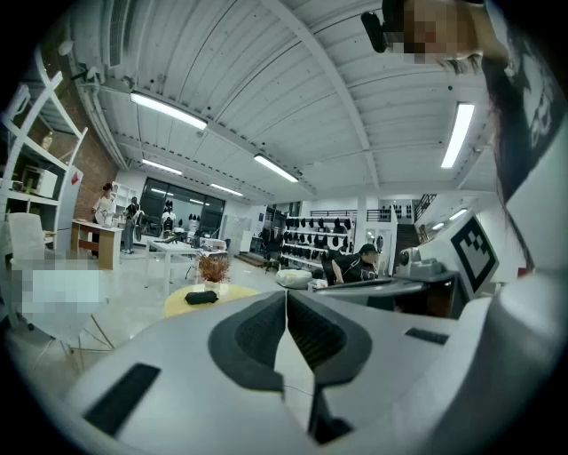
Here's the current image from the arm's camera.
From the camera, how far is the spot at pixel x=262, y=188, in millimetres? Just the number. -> 4737
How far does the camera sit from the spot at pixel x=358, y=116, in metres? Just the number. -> 1.238
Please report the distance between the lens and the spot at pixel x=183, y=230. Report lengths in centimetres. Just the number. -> 400.7
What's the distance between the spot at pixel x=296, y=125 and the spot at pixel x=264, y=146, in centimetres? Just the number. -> 86.1
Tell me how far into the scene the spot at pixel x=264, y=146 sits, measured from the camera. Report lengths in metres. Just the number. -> 2.419
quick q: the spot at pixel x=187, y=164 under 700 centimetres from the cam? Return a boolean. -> True
